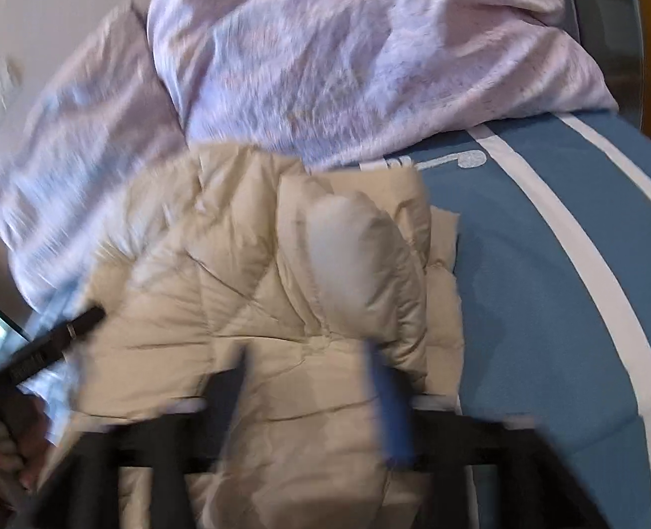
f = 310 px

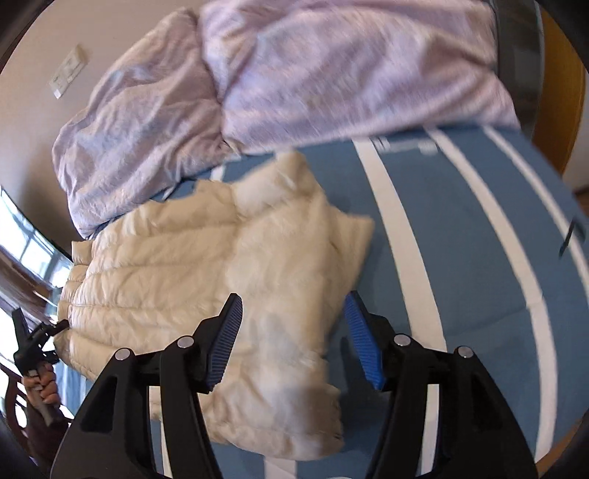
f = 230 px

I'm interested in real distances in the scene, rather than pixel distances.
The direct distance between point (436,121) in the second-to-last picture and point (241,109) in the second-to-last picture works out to 207 millimetres.
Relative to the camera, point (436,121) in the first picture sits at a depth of 269 millimetres.
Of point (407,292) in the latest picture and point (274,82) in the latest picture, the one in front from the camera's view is point (407,292) in the latest picture.
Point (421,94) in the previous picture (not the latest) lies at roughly 260 millimetres from the camera.
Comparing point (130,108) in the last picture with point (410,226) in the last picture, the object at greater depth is point (130,108) in the last picture.
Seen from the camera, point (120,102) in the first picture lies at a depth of 321 millimetres.
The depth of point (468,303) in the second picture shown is 150 millimetres.
